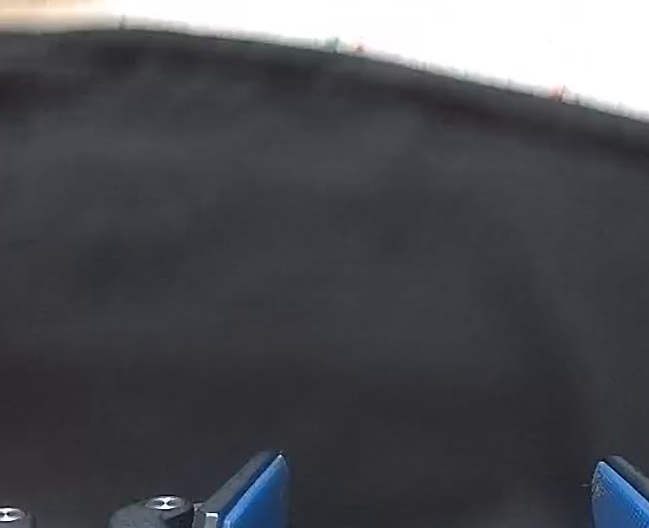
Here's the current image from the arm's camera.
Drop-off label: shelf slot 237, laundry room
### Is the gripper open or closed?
The gripper is open, with its two fingers apart.

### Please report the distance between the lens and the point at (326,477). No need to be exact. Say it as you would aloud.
Fourteen centimetres.

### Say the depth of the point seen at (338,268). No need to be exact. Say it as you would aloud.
Sixteen centimetres.

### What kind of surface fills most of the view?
A dark grey or black surface that looks like cloth fills most of the view, with a bright white area beyond it.

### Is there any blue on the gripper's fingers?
Yes, there is.

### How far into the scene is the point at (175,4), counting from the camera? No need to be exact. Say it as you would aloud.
Twenty-four centimetres.

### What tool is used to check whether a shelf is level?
A spirit level

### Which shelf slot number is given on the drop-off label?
Slot 237

